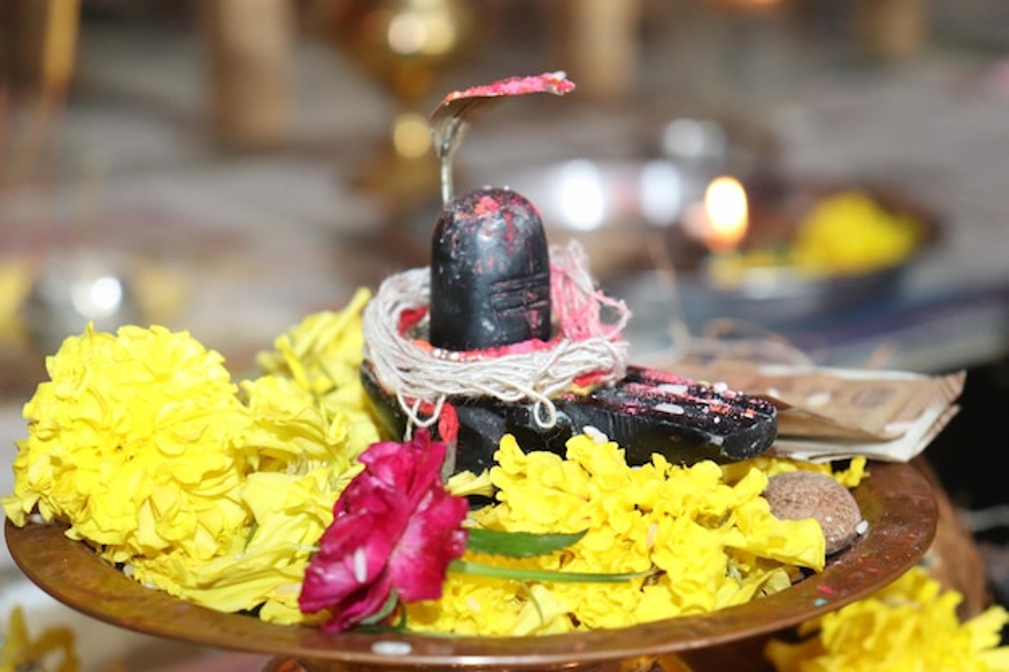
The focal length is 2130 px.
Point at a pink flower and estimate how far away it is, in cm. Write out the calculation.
Position in the image: (387, 535)
Endpoints: (328, 630), (444, 443)
Size in the image = sqrt((444 - 328)^2 + (630 - 443)^2) = 220 px
Physical size ≈ 4.8 cm
Depth = focal length * physical size / size in the image = 2130 * 4.8 / 220 = 46.5 cm
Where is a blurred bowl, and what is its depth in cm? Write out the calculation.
Position in the image: (808, 284)
Endpoints: (705, 297), (940, 219)
Size in the image = sqrt((940 - 705)^2 + (297 - 219)^2) = 248 px
Physical size ≈ 9.9 cm
Depth = focal length * physical size / size in the image = 2130 * 9.9 / 248 = 85.0 cm
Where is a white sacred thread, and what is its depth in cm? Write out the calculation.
Position in the image: (508, 368)
Endpoints: (366, 358), (621, 336)
Size in the image = sqrt((621 - 366)^2 + (358 - 336)^2) = 256 px
Physical size ≈ 6.2 cm
Depth = focal length * physical size / size in the image = 2130 * 6.2 / 256 = 51.6 cm
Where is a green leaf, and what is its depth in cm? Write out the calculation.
Position in the image: (540, 574)
Endpoints: (448, 568), (650, 574)
Size in the image = sqrt((650 - 448)^2 + (574 - 568)^2) = 202 px
Physical size ≈ 4.4 cm
Depth = focal length * physical size / size in the image = 2130 * 4.4 / 202 = 46.4 cm
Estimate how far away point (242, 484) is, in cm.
51.5
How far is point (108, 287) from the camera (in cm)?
90.0
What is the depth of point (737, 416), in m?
0.501
